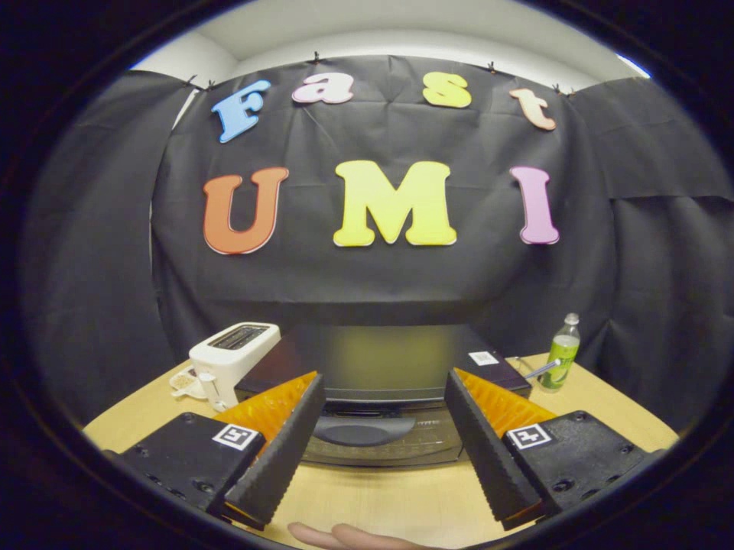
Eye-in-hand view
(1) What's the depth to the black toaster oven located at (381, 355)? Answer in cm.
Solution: 31.5 centimeters or so.
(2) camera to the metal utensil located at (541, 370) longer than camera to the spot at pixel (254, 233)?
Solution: No
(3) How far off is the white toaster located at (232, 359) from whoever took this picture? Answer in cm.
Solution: I'd estimate 33.3 centimeters.
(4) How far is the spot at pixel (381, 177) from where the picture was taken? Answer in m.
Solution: 0.688 meters from the camera.
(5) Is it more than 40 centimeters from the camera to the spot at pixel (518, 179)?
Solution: Yes
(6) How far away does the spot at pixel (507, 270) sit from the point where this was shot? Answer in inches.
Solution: The depth is 24.9 inches.
